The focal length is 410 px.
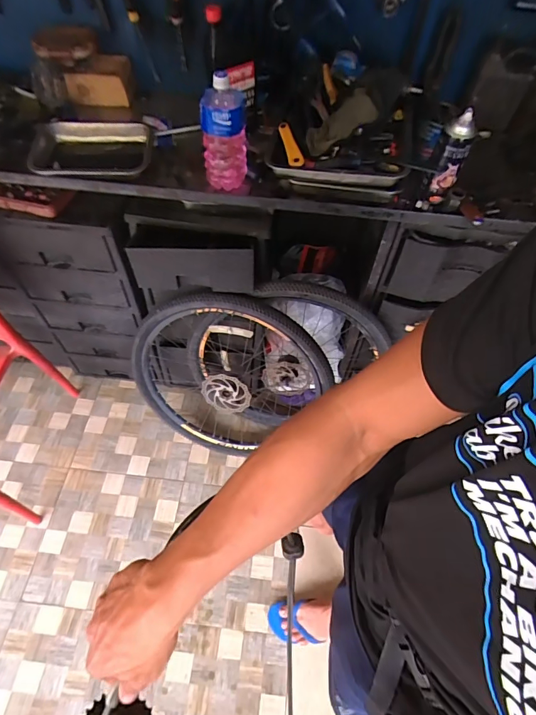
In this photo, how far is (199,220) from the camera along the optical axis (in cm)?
99.0

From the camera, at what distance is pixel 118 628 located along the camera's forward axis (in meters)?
0.35

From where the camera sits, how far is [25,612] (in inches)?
47.00

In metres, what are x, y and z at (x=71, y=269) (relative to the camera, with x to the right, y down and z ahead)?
(-0.534, -0.240, 1.117)

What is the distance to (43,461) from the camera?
144.0 cm

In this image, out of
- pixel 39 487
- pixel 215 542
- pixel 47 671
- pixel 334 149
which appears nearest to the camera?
pixel 215 542

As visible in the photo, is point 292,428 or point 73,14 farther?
point 73,14

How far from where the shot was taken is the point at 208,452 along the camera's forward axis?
1463 millimetres

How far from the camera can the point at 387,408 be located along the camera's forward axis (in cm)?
31.9

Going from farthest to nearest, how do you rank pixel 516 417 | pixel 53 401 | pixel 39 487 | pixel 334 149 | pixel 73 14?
pixel 53 401 → pixel 39 487 → pixel 73 14 → pixel 334 149 → pixel 516 417

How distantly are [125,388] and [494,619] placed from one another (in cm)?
151.3

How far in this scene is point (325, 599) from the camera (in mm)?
1197

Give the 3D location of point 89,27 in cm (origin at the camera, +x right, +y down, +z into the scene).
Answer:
(-43.6, -80.6, 100.2)

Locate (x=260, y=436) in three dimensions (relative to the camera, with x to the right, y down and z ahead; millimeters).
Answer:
(-27, 293, 1514)

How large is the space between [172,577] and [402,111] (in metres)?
0.99

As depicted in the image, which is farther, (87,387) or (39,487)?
(87,387)

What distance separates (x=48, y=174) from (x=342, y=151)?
61.5 cm

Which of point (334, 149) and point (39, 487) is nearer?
point (334, 149)

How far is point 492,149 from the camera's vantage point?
1050 millimetres

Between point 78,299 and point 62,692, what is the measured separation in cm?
108.1

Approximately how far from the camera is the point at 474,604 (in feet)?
0.90

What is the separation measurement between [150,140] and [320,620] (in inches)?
52.97

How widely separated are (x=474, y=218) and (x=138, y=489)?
125.6cm
